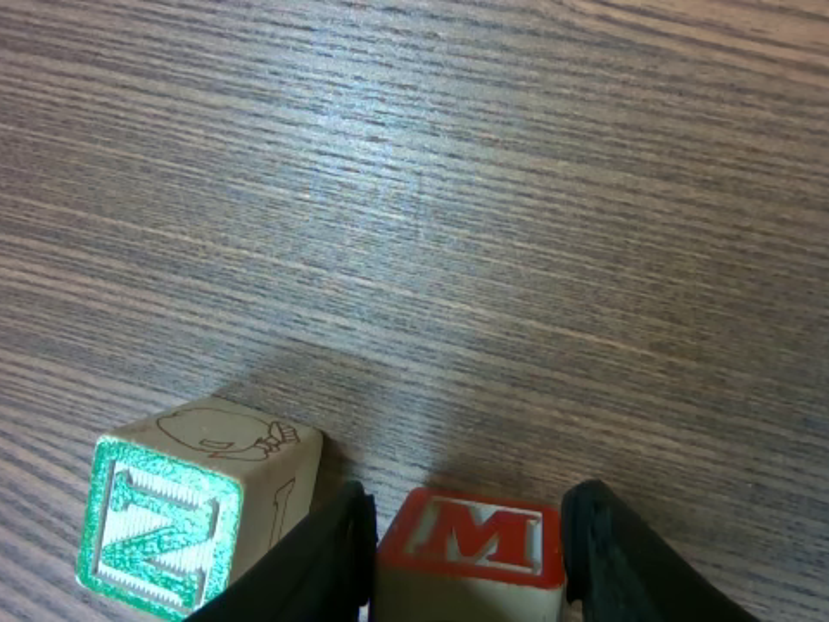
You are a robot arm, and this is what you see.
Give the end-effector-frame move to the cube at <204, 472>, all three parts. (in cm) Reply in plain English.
4.5 cm left, 0.7 cm up and 0.1 cm forward, relative to the hand.
